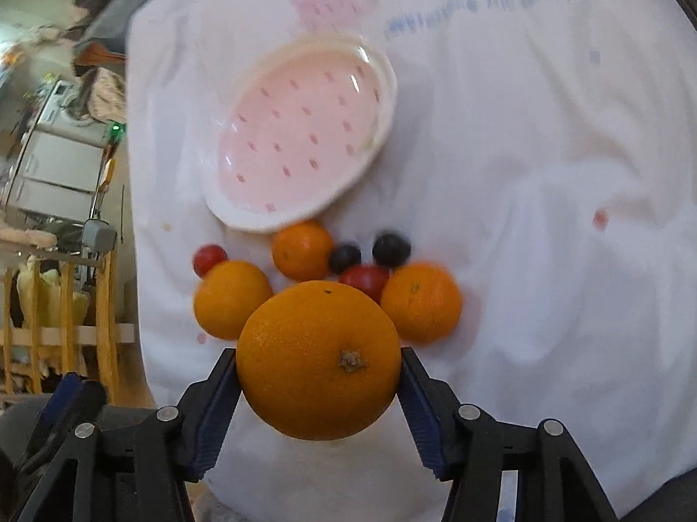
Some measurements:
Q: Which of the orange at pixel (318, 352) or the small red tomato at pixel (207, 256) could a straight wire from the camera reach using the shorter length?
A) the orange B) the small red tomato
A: A) the orange
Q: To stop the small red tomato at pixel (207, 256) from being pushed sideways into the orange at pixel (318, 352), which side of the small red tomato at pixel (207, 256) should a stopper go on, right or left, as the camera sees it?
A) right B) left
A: A) right
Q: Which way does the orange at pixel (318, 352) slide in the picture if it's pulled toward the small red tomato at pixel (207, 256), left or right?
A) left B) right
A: A) left
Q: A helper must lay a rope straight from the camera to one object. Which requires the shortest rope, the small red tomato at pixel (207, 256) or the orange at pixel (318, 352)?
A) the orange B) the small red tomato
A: A) the orange
